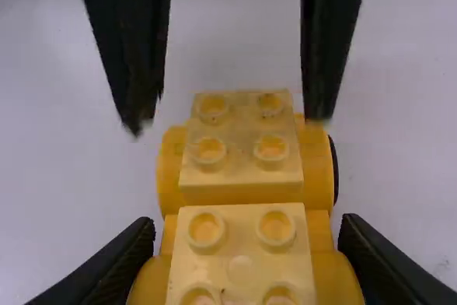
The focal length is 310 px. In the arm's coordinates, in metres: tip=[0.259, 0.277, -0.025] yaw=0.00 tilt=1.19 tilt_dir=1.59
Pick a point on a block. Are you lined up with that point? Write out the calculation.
Block: pixel (238, 254)
Spot straight below the gripper: (251, 233)
Offset right in the picture ≈ -0.002 m
Offset up in the picture ≈ -0.013 m
Picture right, in the arm's axes = (cos(yaw), sin(yaw)) = (cos(0.00), sin(0.00)) = (1.000, 0.000)
Picture up, in the arm's axes = (-sin(yaw), cos(yaw)) = (0.000, 1.000)
Move = offset right × picture right + offset up × picture up = -0.002 × (1.000, 0.000) + (-0.013) × (0.000, 1.000) = (-0.002, -0.013) m
Goal = tip + move = (0.259, 0.277) + (-0.002, -0.013) = (0.257, 0.264) m
Distance to move = √((-0.002)² + (-0.013)²) = 0.013 m
Lined up (within 0.02 m)? 0.013 < 0.02, so yes
